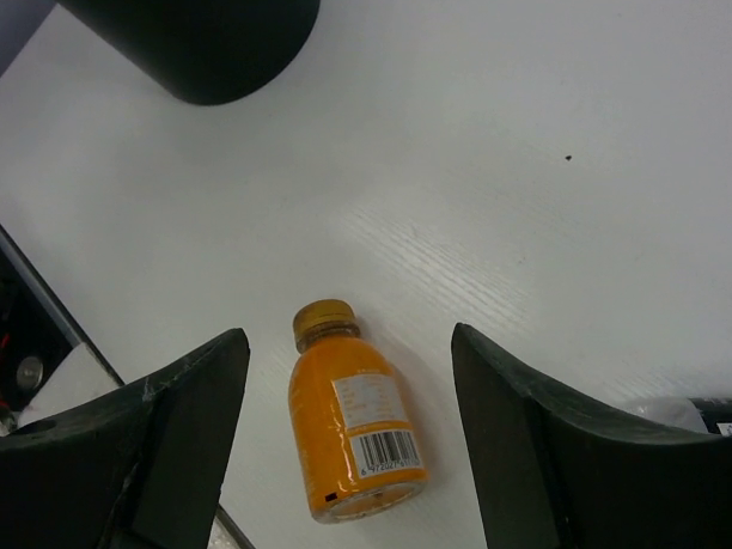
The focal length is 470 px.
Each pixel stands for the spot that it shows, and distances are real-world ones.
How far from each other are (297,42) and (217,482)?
1.190 ft

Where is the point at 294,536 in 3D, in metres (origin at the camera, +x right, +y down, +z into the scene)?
(-0.044, 0.163, 0.291)

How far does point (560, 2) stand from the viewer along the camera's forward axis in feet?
1.078

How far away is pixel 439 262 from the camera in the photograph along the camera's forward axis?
306 millimetres

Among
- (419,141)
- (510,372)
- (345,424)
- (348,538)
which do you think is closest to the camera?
(510,372)

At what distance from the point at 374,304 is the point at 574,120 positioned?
6.92 inches

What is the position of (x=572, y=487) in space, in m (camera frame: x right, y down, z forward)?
(0.028, 0.029, 0.064)

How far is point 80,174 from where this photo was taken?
0.441 m

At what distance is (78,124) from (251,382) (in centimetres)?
33.0

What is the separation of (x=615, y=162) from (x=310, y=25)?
263 millimetres

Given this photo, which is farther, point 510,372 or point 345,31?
point 345,31

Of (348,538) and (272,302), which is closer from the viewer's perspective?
(348,538)

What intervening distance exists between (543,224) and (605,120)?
79 millimetres

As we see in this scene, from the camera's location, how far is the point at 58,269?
0.417m

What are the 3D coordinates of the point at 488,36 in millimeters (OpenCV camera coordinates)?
(89, -172, 340)

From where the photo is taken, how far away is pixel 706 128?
0.277 m

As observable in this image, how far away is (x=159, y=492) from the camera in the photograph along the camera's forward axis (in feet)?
0.282

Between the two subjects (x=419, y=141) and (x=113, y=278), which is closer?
(x=419, y=141)

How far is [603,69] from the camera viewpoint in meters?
0.306

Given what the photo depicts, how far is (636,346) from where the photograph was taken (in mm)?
258

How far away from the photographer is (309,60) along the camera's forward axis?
1.270 ft

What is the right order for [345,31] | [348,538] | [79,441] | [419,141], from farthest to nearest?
[345,31], [419,141], [348,538], [79,441]

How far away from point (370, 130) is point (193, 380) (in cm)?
28.1
